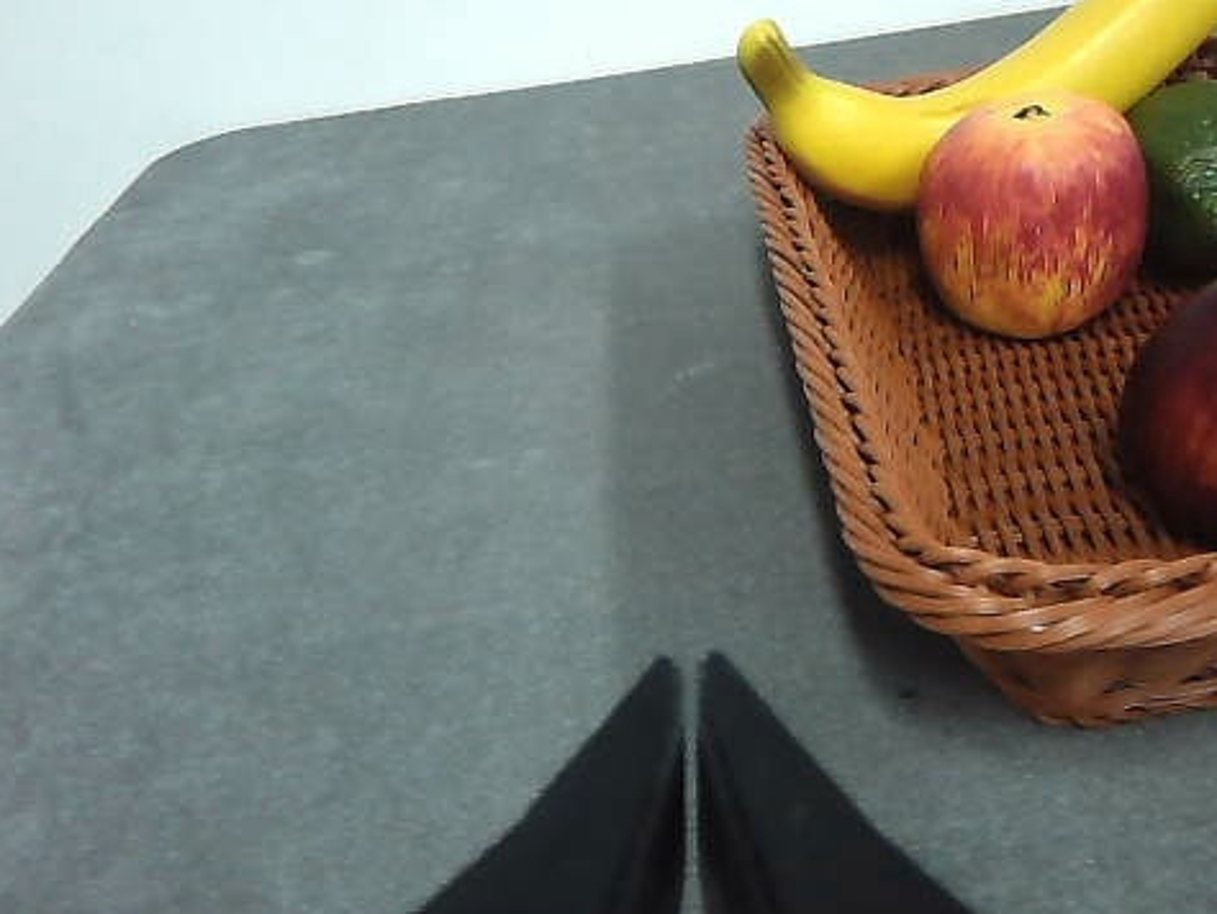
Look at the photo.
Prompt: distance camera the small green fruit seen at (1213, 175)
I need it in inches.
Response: Approximately 14.3 inches

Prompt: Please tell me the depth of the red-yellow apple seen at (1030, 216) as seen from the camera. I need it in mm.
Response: Approximately 341 millimeters

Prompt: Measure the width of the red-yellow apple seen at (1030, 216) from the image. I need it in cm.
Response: Approximately 6.7 centimeters

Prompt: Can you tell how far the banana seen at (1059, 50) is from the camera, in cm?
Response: Approximately 40.5 centimeters

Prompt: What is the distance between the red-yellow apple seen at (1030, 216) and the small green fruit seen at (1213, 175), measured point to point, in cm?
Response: Approximately 6.7 centimeters

